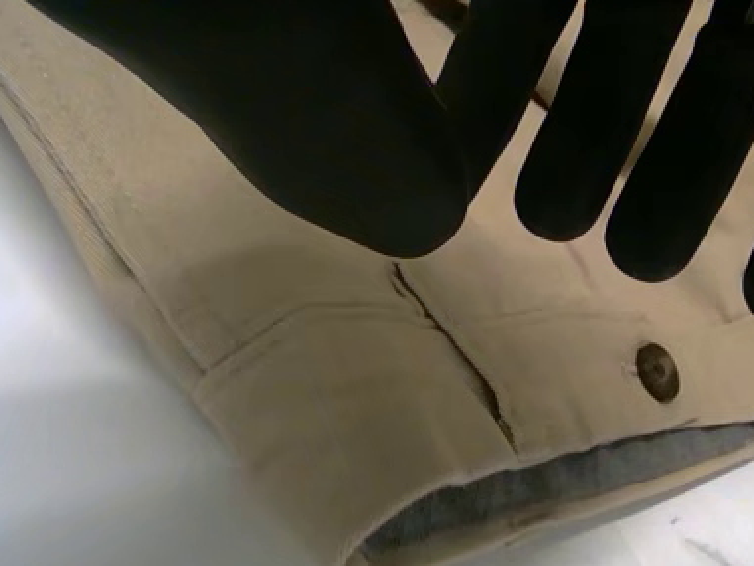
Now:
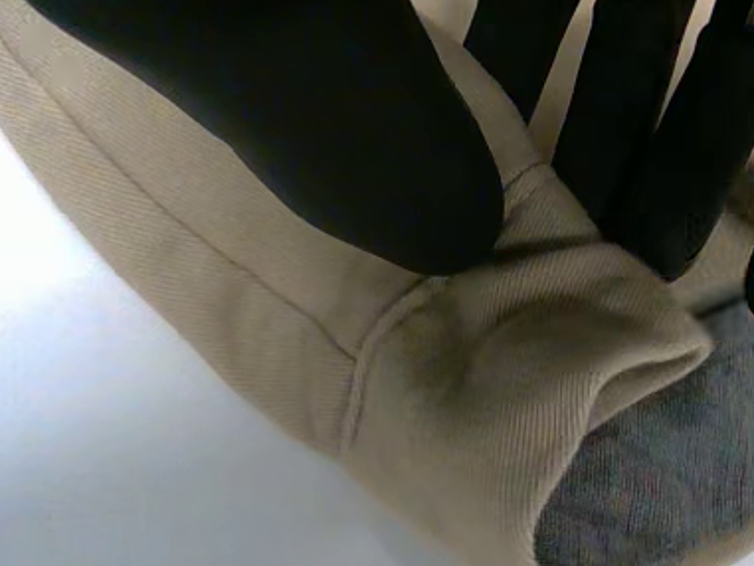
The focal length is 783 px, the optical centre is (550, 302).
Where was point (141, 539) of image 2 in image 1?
out of view
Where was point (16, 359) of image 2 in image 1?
out of view
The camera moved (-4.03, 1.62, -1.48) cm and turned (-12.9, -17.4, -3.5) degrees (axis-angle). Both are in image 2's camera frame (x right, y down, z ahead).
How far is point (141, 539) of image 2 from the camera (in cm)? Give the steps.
Same point in image 1: out of view, so can't triangulate
Depth: about 10.9 cm
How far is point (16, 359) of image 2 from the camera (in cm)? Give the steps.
Same point in image 1: out of view, so can't triangulate
Depth: about 11.3 cm
